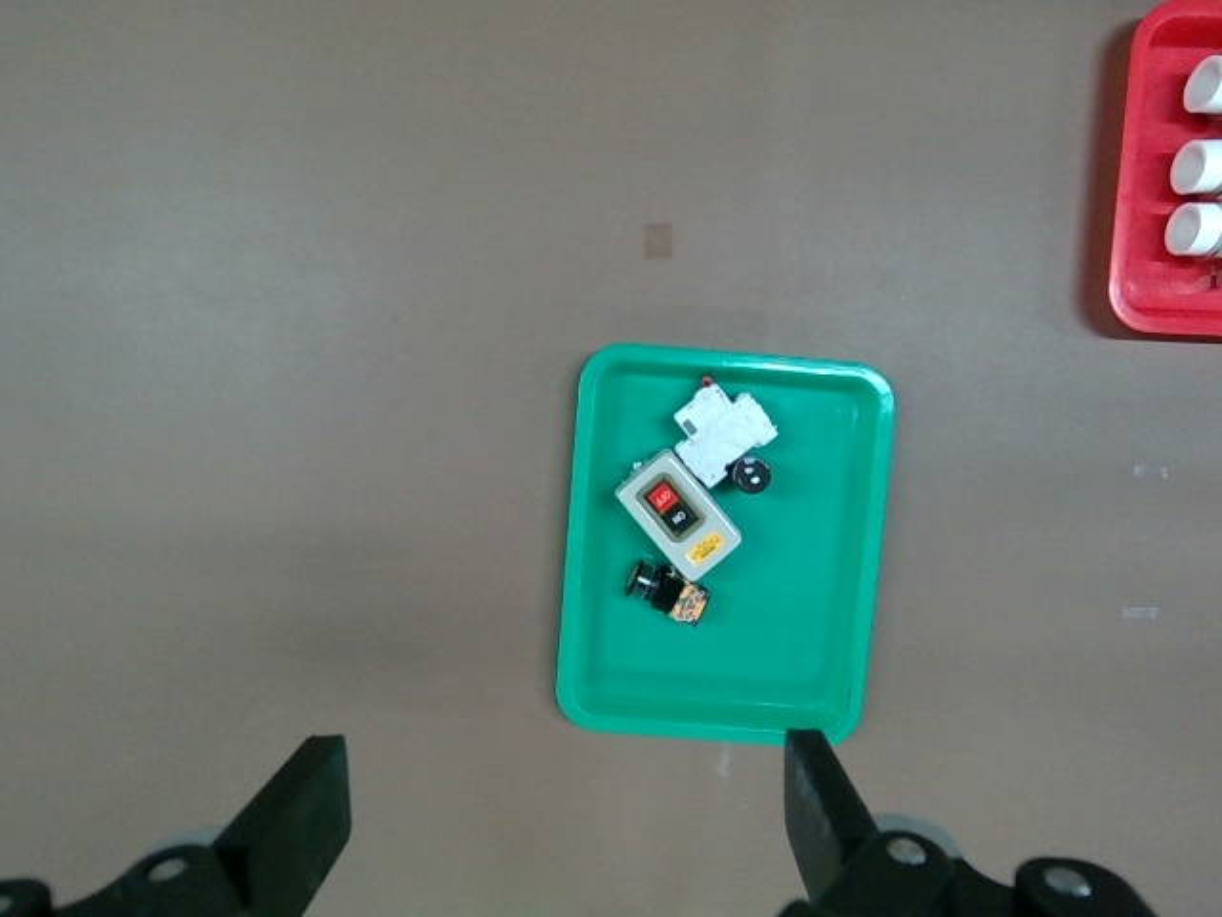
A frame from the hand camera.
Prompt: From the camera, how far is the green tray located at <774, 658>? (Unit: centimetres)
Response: approximately 65.4 cm

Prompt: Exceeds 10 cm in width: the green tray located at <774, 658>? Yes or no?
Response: yes

